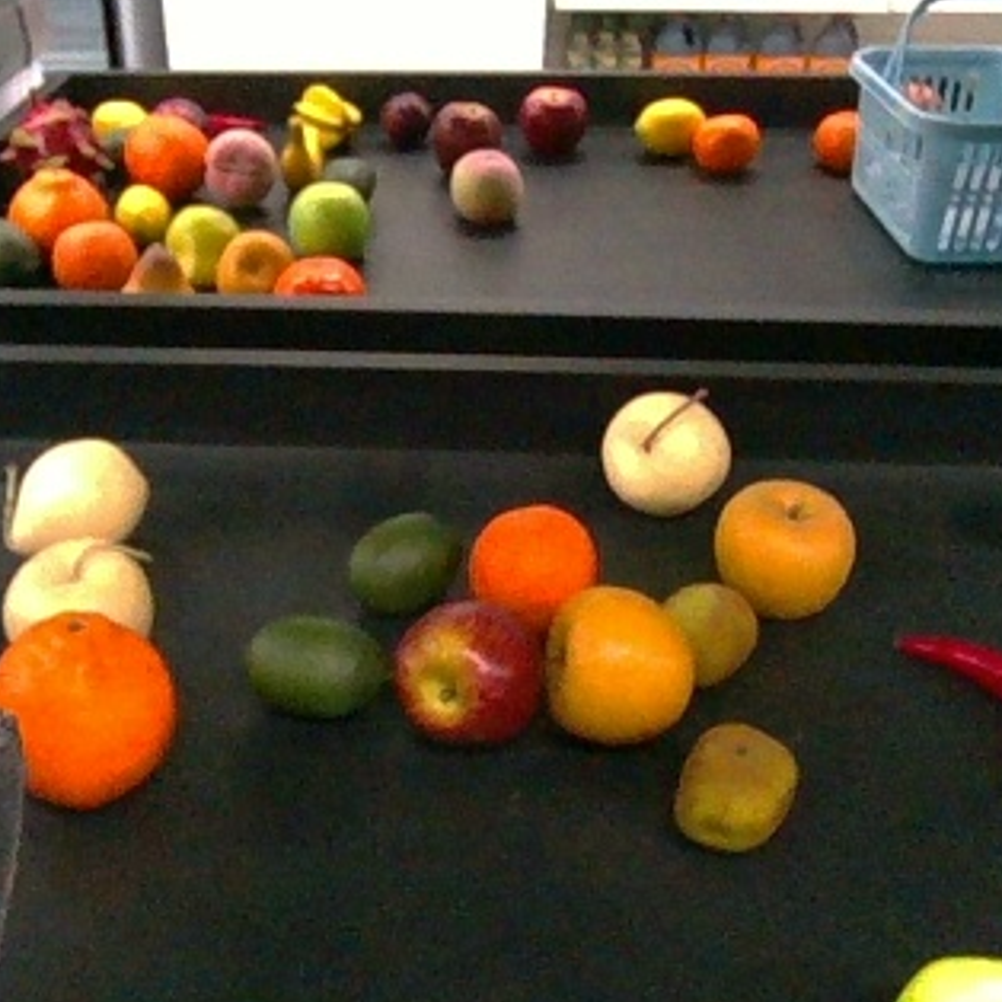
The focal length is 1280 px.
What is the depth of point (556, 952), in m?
0.590
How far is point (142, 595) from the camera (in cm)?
75.0
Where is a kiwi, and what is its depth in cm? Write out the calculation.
Position in the image: (706, 630)
Edges: (698, 584), (736, 668)
Span in the image = sqrt((736 - 698)^2 + (668 - 584)^2) = 92 px
Physical span: about 5.5 cm
Distance = focal length * physical span / span in the image = 1280 * 5.5 / 92 = 76.5 cm
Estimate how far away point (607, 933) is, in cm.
60.1
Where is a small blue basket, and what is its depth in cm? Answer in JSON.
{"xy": [965, 151], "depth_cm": 129.8}
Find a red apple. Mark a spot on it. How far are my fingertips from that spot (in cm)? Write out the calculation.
Where the fingertips would meet: pixel (527, 760), depth: about 10.0 cm
Red apple: pixel (467, 674), depth: about 67.8 cm
Forward = object depth - fingertip depth = 67.8 - 10.0 = 57.8 cm
Right of the fingertips: about 1.3 cm
Down from the fingertips: about 8.4 cm
Distance = sqrt(forward^2 + right^2 + down^2) = sqrt(57.8^2 + 1.3^2 + 8.4^2) = 58.4 cm
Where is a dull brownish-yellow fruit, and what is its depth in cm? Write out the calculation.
Position in the image: (738, 786)
Edges: (706, 850), (764, 733)
Span in the image = sqrt((764 - 706)^2 + (850 - 733)^2) = 131 px
Physical span: about 6.7 cm
Distance = focal length * physical span / span in the image = 1280 * 6.7 / 131 = 65.5 cm
